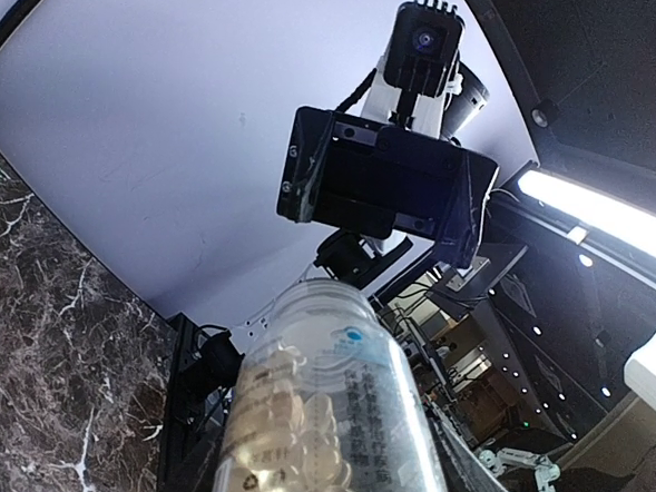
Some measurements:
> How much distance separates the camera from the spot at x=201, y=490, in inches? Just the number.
2.7
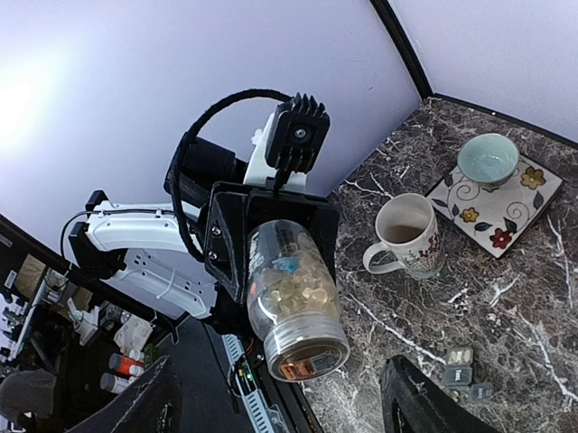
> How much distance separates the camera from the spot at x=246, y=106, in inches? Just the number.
25.7
